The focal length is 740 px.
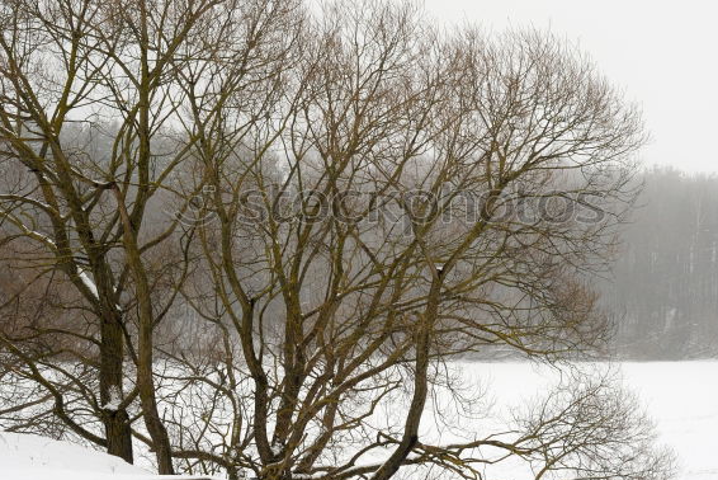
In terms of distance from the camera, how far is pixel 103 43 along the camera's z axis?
11.2 metres

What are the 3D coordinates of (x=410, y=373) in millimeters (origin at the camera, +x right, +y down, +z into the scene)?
(916, 2358, 13106)

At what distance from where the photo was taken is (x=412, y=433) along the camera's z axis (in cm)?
1171

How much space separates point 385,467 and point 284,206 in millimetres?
4632

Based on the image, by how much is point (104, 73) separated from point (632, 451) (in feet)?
45.5

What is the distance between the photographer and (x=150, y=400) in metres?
11.6

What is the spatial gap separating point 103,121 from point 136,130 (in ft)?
3.16

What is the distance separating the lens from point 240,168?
13.0 m

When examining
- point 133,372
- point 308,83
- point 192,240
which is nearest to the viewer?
point 308,83

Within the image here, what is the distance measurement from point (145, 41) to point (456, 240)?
18.5 feet

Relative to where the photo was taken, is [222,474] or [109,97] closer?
[109,97]

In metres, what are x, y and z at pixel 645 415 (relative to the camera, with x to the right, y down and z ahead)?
(7.17, 4.39, 18.37)

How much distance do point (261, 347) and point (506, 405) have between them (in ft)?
56.7

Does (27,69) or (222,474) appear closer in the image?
(27,69)

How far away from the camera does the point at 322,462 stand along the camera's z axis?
17.7 meters

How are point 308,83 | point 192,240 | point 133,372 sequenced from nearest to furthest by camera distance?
point 308,83 < point 192,240 < point 133,372

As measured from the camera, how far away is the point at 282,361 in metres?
12.7

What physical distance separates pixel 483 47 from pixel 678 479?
18786 millimetres

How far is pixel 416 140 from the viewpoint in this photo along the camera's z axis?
1188 cm

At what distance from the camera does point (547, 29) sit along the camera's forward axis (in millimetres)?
12248

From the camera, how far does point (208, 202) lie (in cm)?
1203

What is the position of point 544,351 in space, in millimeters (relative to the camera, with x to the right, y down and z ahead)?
(2921, 1739, 11540)
